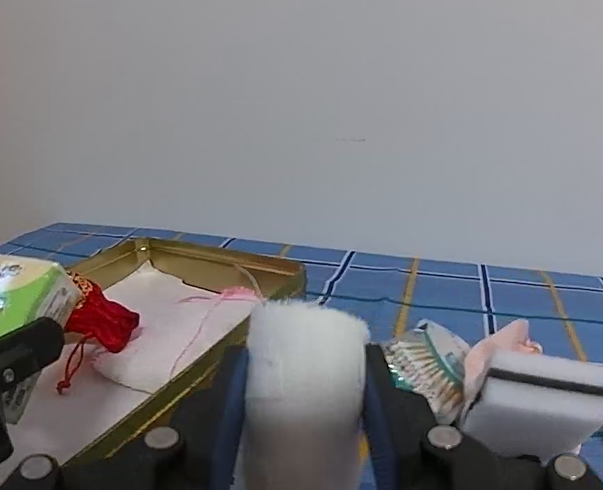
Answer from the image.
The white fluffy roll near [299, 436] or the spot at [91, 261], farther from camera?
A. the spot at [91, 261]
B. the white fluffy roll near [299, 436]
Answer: A.
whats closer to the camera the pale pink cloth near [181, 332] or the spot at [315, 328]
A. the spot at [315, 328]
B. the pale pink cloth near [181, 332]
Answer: A.
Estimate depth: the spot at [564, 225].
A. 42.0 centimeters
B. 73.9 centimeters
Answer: A.
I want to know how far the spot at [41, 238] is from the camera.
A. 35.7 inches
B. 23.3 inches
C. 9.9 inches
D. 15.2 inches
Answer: B.
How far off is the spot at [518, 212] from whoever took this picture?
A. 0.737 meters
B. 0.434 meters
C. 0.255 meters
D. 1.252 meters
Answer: B.
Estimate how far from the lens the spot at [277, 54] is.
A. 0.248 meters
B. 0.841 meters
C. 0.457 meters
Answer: C.
